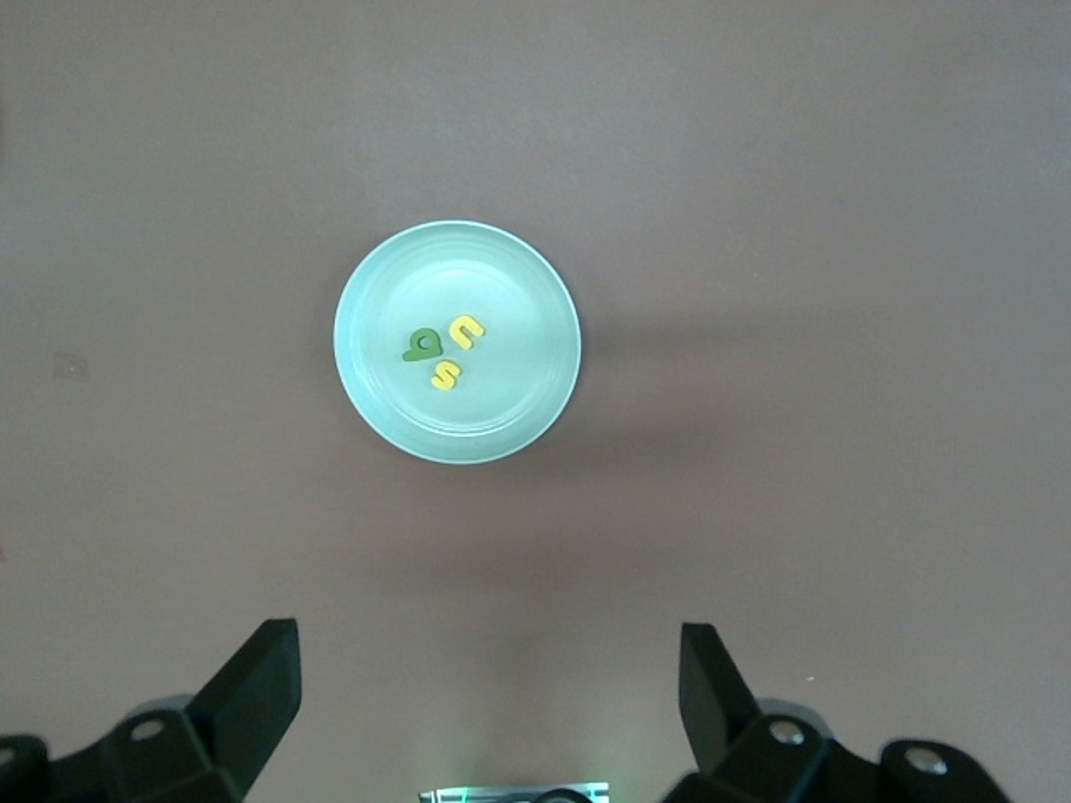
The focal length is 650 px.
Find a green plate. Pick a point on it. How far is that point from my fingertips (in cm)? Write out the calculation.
Where the fingertips would meet: at (497, 639), depth ≈ 16.4 cm
Green plate: at (487, 301), depth ≈ 52.5 cm
Forward = object depth - fingertip depth = 52.5 - 16.4 = 36.1 cm
Right of the fingertips ≈ -3.1 cm
Down from the fingertips ≈ -14.2 cm
Distance = sqrt(forward^2 + right^2 + down^2) = sqrt(36.1^2 + (-3.1)^2 + (-14.2)^2) = 38.9 cm
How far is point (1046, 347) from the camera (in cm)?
53.2
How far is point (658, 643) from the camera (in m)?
0.604
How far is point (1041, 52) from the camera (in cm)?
47.9
